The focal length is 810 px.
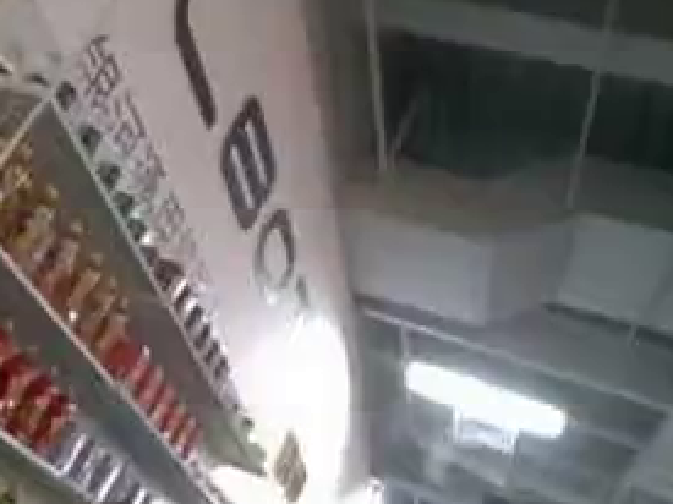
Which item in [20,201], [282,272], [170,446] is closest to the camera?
[20,201]

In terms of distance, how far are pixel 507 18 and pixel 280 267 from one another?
1749mm

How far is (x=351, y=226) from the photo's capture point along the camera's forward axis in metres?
5.209

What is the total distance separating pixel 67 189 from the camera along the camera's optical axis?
6.598 feet

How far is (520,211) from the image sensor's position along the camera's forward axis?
15.860 feet

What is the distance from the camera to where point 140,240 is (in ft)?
7.596

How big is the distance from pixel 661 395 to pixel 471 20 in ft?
10.811

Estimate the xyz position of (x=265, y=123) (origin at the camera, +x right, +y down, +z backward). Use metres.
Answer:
(-0.332, -0.583, -3.774)

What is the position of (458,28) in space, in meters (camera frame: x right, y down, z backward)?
(0.551, -1.014, -3.854)

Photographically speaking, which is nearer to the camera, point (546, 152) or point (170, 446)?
point (170, 446)

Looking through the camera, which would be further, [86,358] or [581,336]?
[581,336]

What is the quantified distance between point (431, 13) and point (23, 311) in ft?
8.328

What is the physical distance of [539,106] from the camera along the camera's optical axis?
4.935m

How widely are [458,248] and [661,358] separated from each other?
2.043 meters

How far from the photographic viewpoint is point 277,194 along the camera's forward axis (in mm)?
4170

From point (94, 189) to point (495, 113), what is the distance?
11.831 feet

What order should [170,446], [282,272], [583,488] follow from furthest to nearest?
[583,488], [282,272], [170,446]

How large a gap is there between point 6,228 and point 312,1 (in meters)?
2.354

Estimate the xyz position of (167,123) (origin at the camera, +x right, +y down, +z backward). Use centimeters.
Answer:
(-62.1, -46.5, -297.6)

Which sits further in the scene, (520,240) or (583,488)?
(583,488)

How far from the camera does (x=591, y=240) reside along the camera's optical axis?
16.434 feet

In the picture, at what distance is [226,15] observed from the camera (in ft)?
10.291

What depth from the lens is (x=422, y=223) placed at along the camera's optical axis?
4.864m
